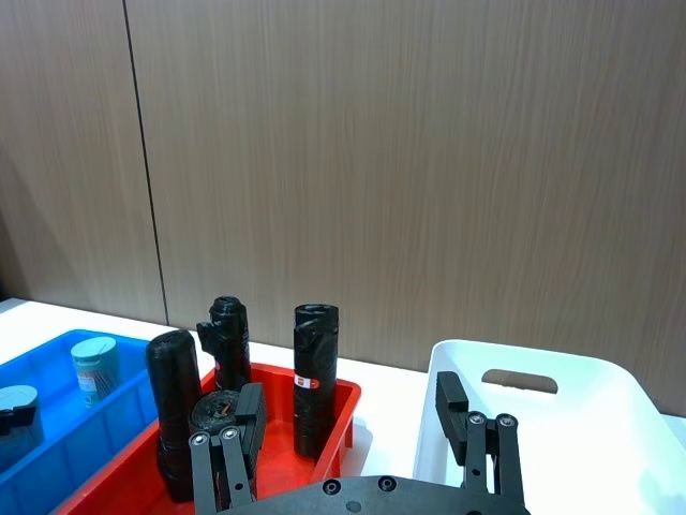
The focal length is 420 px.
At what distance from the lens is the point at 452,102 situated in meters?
0.492

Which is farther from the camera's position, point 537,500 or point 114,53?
point 114,53

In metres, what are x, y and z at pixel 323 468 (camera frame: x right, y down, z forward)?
(-0.015, 0.178, 0.355)

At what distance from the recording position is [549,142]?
0.471m

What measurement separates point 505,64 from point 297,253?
1.169 ft

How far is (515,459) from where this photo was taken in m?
0.124

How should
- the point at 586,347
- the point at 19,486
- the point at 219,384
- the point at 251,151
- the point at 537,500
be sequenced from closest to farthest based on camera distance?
the point at 19,486
the point at 537,500
the point at 219,384
the point at 586,347
the point at 251,151

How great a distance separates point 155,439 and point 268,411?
141mm

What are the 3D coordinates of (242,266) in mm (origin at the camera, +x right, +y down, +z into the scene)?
(-152, 13, 652)

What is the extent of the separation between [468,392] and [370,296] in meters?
0.191

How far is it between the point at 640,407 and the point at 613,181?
0.773ft

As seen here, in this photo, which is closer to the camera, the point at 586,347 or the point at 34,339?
the point at 586,347

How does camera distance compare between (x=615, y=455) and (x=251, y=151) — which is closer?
(x=615, y=455)

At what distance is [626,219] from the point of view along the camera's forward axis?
468 millimetres

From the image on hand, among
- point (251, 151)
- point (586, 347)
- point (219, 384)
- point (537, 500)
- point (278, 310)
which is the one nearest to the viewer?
point (537, 500)

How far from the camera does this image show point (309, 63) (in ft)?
1.749

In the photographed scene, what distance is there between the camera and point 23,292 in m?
0.815

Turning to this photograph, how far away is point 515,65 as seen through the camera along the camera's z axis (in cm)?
45.9

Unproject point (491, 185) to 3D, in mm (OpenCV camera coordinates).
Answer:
(181, -88, 505)

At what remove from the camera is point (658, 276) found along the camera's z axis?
47.4cm

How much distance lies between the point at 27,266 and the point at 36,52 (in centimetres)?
38.5

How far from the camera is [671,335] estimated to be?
0.489 m

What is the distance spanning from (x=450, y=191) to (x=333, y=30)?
0.243 metres
